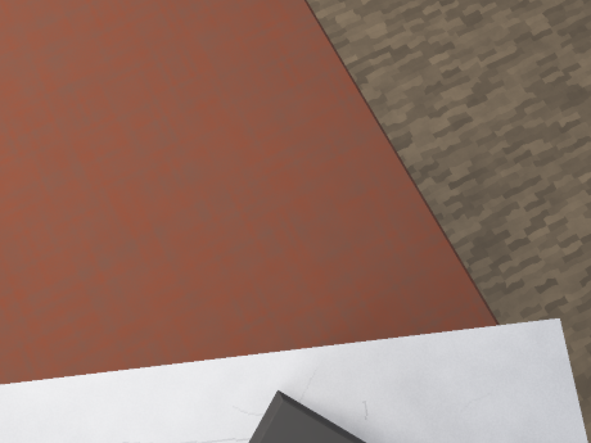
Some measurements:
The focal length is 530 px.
pixel (545, 46) vs pixel (211, 324) farther:
pixel (545, 46)
distance from camera to pixel (509, 320) (millimetres):
1152
pixel (487, 19) farther than pixel (491, 441) by (millimetres):
1097
pixel (108, 364) depth estimate (millimetres):
224
